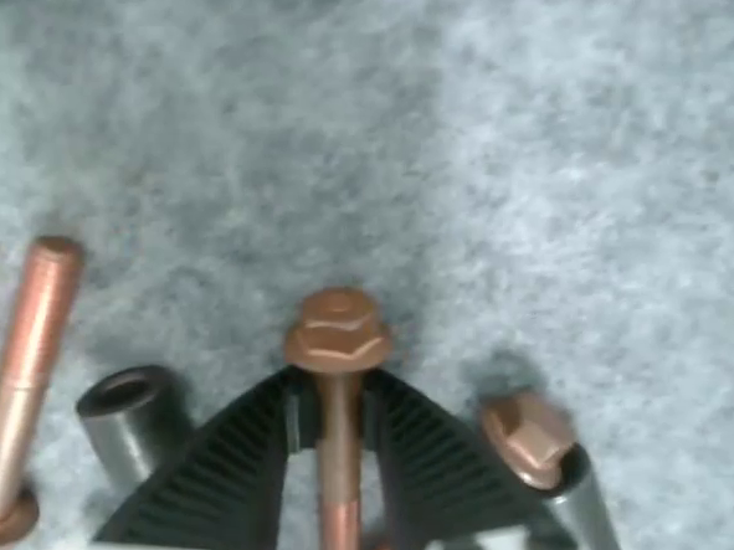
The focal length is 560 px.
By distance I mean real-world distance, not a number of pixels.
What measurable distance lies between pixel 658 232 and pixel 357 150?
2.37 inches

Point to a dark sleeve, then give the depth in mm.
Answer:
(128, 412), 106 mm

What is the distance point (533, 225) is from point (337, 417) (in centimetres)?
5.3

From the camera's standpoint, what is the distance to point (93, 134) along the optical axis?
0.102m

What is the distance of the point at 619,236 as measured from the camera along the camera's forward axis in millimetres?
109

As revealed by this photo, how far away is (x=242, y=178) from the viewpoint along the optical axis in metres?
0.105

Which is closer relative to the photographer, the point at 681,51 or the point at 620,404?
the point at 681,51

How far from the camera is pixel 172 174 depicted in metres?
0.105

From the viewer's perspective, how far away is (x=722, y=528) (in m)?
0.138

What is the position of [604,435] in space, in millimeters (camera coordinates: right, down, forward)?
(54, 36, 127)

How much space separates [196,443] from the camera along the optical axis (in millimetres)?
95

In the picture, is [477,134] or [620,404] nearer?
[477,134]

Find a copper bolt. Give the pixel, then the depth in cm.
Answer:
(337, 356), 9.8 cm

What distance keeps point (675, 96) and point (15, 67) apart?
11.5 cm

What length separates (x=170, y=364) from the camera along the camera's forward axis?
11.9cm

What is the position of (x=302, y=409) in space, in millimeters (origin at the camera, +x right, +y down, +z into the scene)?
(-12, 26, 107)

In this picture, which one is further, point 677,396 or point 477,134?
point 677,396

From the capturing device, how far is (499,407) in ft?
0.376

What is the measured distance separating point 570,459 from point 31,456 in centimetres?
12.0
